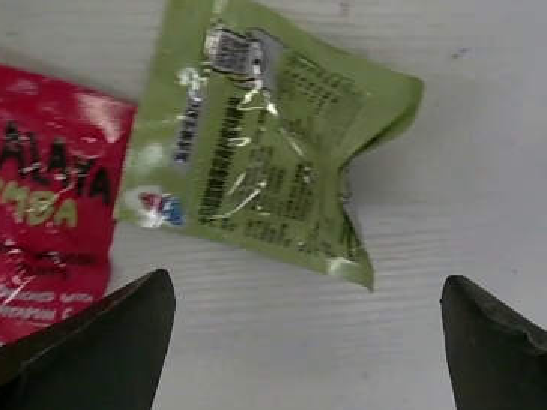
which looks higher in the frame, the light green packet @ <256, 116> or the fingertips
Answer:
the light green packet @ <256, 116>
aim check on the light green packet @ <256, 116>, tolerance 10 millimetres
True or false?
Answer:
false
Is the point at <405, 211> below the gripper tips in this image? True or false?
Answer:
false
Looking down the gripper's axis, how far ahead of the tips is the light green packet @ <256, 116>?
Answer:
~8.2 centimetres
